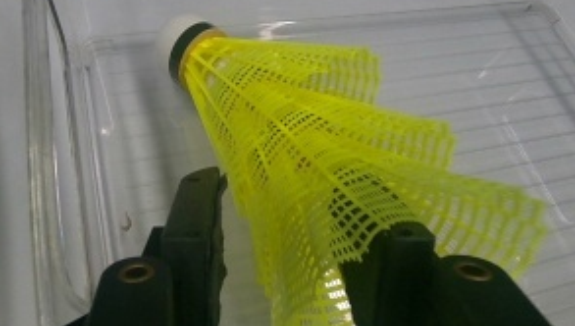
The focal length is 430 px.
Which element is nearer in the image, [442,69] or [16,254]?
[16,254]

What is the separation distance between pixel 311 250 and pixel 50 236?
10.2 cm

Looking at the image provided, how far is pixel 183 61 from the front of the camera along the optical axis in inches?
5.90

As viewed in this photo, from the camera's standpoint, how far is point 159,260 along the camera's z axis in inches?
2.74

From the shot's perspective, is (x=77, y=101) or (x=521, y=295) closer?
(x=521, y=295)

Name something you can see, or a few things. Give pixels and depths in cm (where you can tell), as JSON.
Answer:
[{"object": "yellow birdie", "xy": [326, 165], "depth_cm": 8.8}, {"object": "clear box", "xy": [572, 36]}]

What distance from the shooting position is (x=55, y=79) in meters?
0.17

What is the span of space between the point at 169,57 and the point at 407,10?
138mm

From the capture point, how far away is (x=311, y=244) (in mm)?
86

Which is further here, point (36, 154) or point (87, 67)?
point (87, 67)

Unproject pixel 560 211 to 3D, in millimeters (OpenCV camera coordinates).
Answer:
(118, 21, 198)

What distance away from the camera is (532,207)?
191 mm

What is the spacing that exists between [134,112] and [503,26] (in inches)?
7.97

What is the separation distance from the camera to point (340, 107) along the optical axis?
0.340 ft

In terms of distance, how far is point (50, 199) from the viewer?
0.14 m

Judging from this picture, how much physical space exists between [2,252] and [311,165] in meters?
0.11

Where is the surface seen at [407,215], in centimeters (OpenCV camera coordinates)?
(2.2, 1.0, 8.1)

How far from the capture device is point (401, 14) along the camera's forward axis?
232 mm
